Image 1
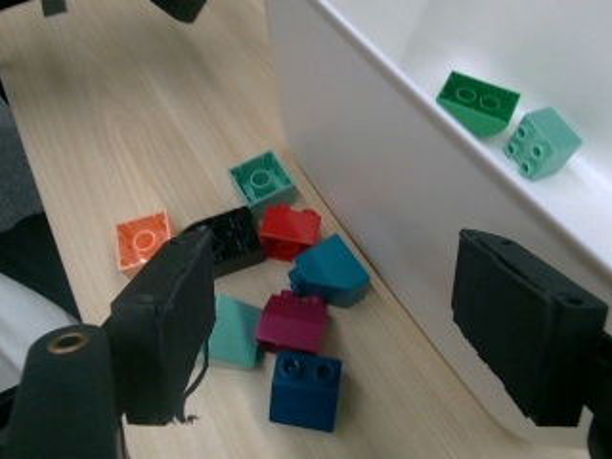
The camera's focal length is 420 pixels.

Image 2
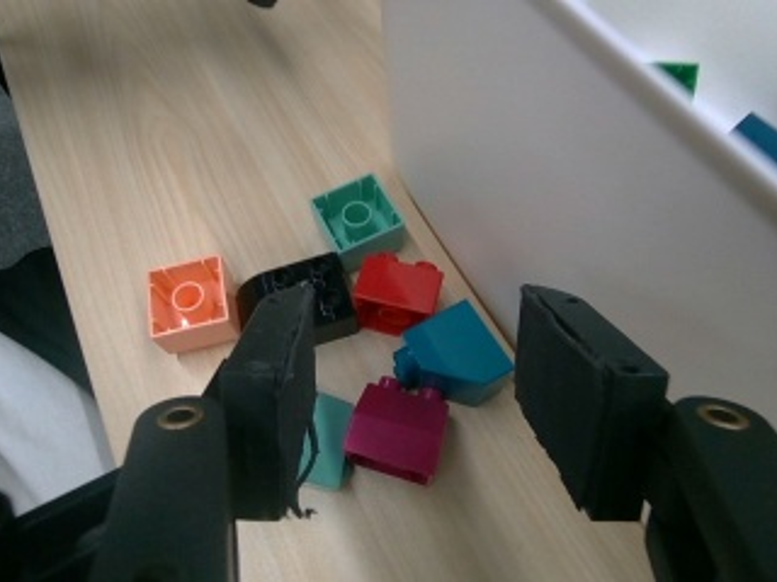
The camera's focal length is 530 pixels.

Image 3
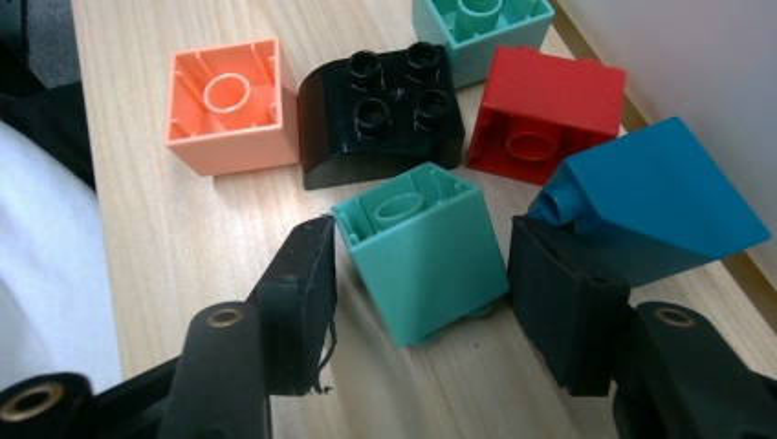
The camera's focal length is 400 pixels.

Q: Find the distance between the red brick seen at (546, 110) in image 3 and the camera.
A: 9.2cm
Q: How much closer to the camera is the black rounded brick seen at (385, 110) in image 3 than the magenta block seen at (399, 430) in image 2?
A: 7.2cm
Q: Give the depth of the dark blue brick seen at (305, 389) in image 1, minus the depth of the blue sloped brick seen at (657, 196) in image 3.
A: 10.9cm
